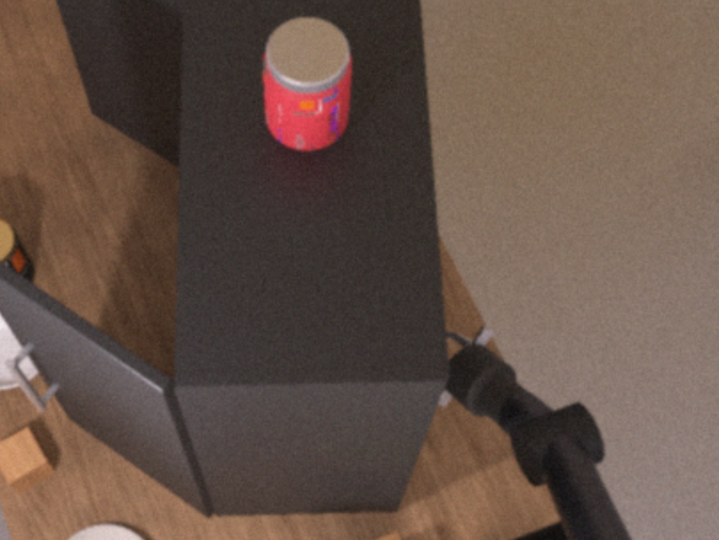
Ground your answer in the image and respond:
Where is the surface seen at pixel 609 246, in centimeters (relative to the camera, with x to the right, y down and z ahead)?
(58.0, -5.5, 254.1)

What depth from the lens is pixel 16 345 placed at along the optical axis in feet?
4.803

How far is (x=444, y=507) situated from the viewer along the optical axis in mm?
1403

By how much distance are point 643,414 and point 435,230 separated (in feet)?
4.988

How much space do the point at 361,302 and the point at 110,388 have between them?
0.900 ft

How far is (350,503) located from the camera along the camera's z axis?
1344 millimetres

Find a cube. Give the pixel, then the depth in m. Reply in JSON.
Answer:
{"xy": [22, 460], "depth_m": 1.347}

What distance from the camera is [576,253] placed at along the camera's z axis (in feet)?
8.296

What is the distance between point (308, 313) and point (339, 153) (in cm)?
16.5

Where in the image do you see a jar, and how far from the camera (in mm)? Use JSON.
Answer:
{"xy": [308, 82], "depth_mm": 930}

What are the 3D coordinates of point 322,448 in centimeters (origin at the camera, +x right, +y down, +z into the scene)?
(-3.8, 18.4, 111.0)

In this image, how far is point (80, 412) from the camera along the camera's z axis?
1312 millimetres

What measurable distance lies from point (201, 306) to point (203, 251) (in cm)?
5.4

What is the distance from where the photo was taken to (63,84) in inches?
64.96

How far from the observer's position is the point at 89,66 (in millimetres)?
1493

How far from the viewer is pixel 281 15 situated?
3.572ft
